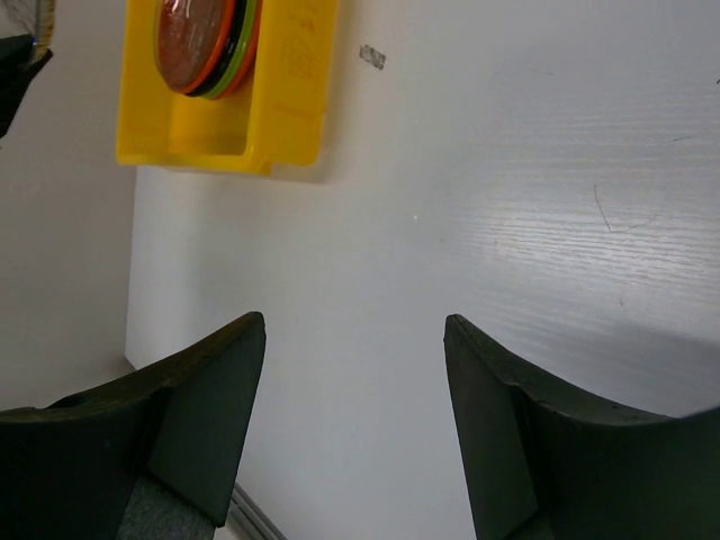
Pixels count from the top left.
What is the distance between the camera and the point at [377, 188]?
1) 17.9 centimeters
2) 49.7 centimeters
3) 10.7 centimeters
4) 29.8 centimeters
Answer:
4)
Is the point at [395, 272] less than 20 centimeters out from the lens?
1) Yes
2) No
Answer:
2)
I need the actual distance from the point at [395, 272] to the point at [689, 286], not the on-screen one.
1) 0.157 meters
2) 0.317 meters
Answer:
1)
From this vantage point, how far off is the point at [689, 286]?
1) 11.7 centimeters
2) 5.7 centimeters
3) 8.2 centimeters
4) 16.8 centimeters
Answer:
4)
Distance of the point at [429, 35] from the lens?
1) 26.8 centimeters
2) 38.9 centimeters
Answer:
1)
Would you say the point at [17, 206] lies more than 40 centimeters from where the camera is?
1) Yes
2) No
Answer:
1)
